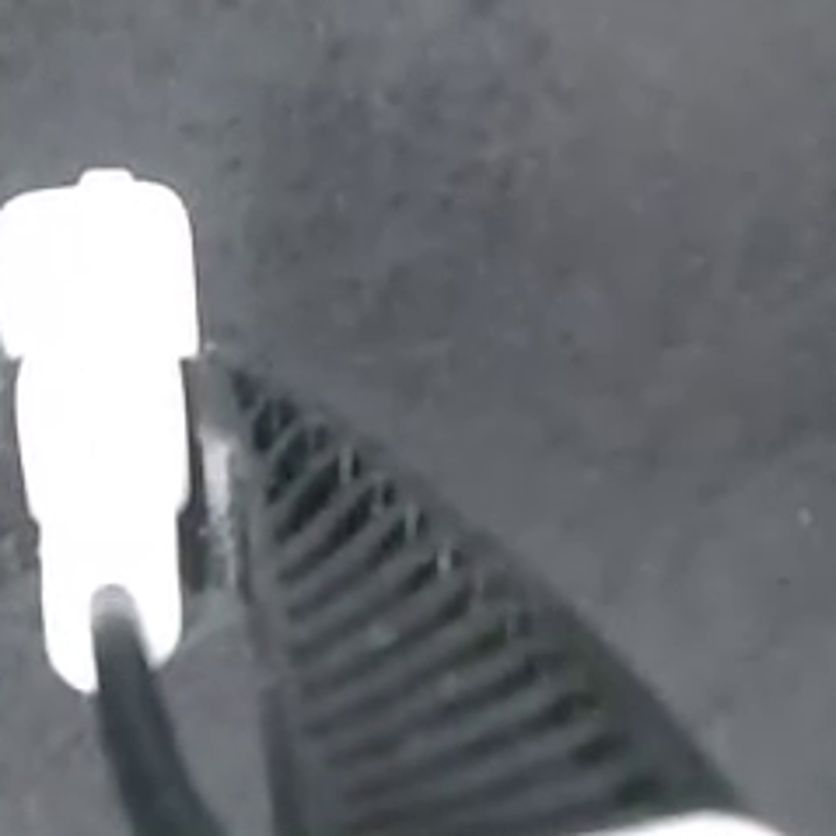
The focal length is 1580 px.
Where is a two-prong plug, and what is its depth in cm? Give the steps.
Location: (92, 299)
Edge pixels: (19, 438), (186, 419)
Size in the image = sqrt((186 - 19)^2 + (438 - 419)^2) = 168 px
Physical size: about 1.3 cm
Distance from the camera = focal length * physical size / size in the image = 1580 * 1.3 / 168 = 12.2 cm
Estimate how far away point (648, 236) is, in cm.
15.6
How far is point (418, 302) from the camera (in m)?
0.16
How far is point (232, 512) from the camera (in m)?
0.11
